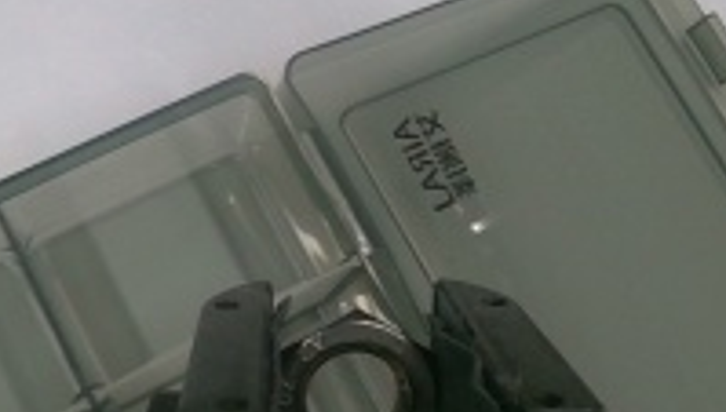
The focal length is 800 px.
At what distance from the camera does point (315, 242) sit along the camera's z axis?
0.213 m

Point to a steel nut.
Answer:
(348, 402)

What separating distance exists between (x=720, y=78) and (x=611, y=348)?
91mm

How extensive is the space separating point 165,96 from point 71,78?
0.026 m

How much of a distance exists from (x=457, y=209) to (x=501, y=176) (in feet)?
0.057

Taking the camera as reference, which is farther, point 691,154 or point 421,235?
point 691,154

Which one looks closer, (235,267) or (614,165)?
(235,267)

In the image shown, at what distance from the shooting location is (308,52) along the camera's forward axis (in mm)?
197

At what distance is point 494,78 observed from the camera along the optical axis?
0.227 m

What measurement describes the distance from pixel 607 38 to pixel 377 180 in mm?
89

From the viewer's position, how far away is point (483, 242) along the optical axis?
8.35 inches

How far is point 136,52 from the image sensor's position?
0.717 feet

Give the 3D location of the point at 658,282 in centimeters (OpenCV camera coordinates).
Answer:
(8.1, 2.2, 22.8)

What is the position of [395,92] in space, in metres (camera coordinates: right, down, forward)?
(0.008, -0.029, 0.213)

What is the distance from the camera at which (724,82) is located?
25.0cm

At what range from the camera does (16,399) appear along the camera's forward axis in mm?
183

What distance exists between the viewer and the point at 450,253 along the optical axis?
207 mm

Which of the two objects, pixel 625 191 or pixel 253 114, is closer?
pixel 253 114

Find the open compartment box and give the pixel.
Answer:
[60,388]
